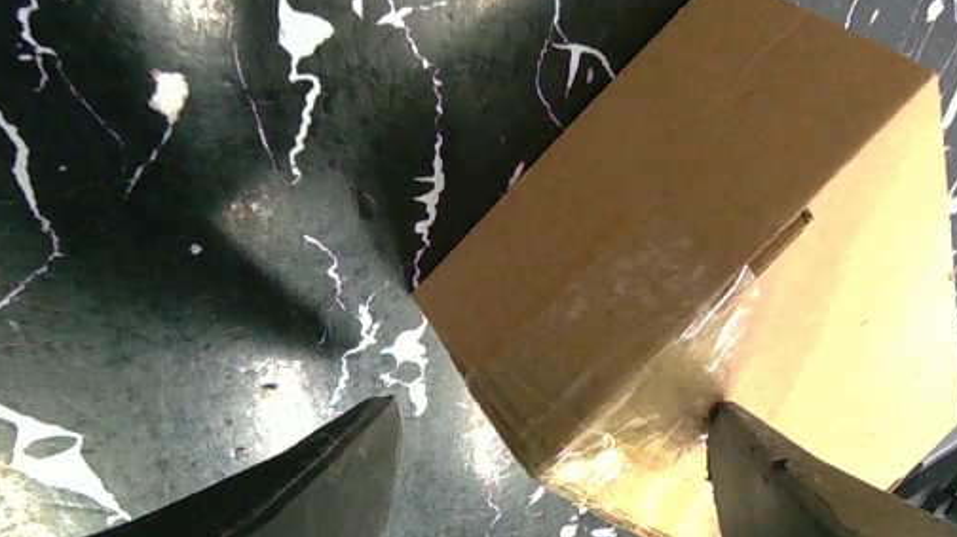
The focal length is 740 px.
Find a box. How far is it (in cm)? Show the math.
Location: (731, 230)
Opposite edges: (557, 489), (936, 92)
Apparent size = sqrt((936 - 557)^2 + (489 - 92)^2) = 549 px
True size: about 9.1 cm
Distance from the camera = focal length * true size / apparent size = 740 * 9.1 / 549 = 12.3 cm
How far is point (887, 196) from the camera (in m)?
0.13
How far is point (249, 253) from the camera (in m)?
0.13
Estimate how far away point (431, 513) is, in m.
0.20
